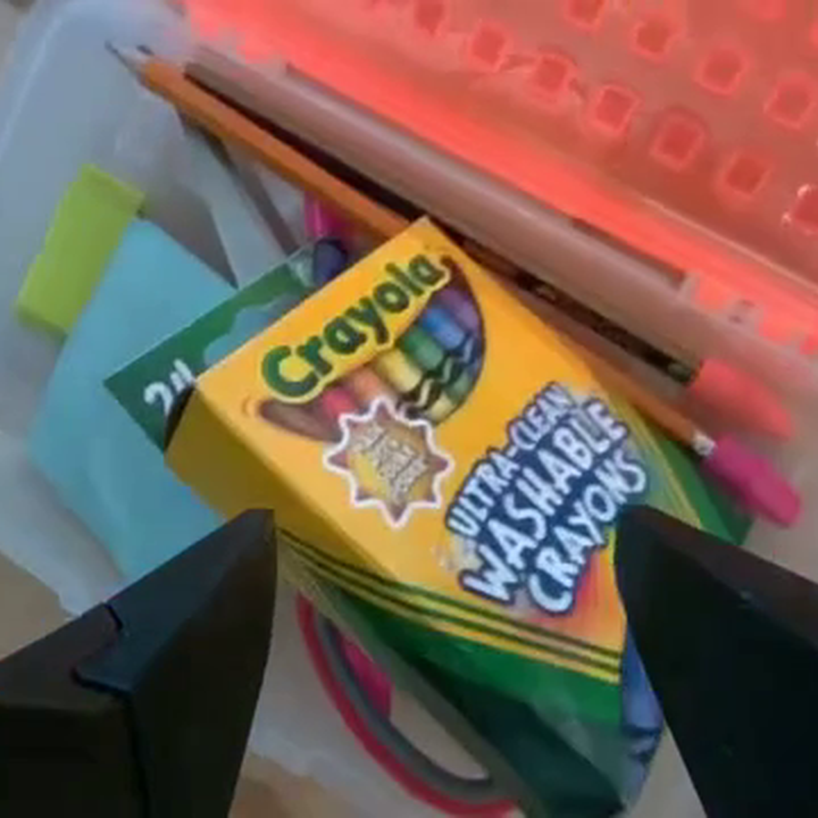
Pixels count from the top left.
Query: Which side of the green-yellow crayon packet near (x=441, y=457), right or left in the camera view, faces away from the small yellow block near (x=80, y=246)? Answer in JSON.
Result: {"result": "right"}
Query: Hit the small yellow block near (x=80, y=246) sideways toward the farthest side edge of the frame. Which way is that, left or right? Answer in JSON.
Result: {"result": "right"}
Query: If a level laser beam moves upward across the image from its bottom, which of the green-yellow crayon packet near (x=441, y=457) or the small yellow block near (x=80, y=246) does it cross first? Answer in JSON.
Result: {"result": "the green-yellow crayon packet"}
